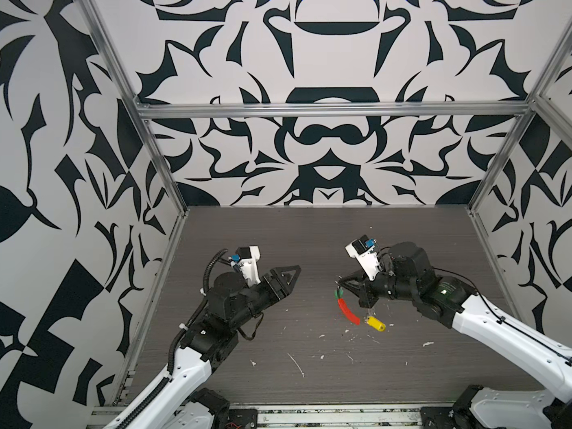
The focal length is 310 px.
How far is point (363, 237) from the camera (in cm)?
65.3
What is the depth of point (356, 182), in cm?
118.1
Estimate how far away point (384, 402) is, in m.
0.79
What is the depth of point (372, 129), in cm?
102.8
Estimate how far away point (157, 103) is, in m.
0.95
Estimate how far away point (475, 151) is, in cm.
109.1
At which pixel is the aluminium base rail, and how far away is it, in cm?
(281, 426), 76.2 cm
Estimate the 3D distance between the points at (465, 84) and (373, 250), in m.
0.63
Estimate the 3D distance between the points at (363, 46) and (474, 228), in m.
0.78
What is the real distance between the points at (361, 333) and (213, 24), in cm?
92.4
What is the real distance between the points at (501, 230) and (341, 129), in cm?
68.8
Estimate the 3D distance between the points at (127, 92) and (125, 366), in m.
0.79
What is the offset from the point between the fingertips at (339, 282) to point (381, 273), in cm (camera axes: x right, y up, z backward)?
8.2, 3.0, 8.0
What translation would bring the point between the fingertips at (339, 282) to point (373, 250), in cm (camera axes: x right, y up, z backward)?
6.5, 7.8, 8.0
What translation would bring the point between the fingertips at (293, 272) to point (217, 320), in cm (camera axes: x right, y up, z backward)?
-13.0, -7.2, 16.6
